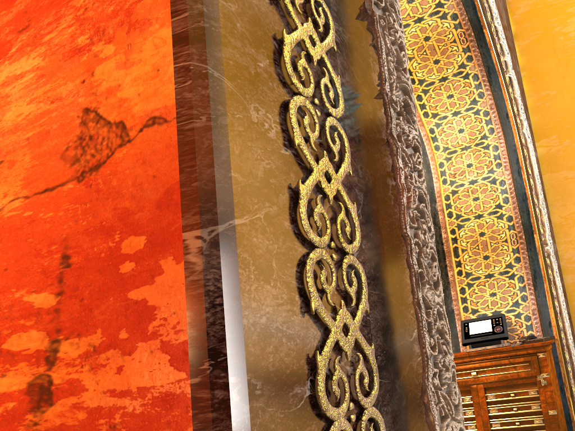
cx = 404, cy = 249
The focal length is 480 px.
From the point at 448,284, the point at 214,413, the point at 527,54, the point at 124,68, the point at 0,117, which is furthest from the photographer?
the point at 527,54

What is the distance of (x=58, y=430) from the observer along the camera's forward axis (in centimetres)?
81

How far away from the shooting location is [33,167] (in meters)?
0.93

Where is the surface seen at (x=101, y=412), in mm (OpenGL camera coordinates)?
(-483, -264, -774)

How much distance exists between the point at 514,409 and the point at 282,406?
3890 mm

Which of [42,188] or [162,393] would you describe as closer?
[162,393]

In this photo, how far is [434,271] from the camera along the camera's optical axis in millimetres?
1327

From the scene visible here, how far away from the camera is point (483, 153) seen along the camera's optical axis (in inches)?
202

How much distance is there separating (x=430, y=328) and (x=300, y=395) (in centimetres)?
44

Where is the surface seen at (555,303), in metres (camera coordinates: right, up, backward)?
(1.60, -0.56, -4.97)

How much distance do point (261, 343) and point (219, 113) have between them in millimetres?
394

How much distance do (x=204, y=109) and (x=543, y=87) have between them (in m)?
7.05

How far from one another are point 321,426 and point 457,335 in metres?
4.24

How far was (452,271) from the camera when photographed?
202 inches

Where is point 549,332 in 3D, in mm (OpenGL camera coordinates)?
(1443, -807, -4660)

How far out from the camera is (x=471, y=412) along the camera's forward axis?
4.46 meters

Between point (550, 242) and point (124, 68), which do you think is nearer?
point (124, 68)

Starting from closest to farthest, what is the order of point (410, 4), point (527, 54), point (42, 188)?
point (42, 188)
point (410, 4)
point (527, 54)

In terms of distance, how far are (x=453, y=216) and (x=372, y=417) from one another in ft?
14.0

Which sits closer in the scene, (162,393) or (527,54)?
(162,393)

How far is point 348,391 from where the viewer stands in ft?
3.18

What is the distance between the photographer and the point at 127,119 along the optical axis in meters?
0.84

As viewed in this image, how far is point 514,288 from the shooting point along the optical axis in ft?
15.9
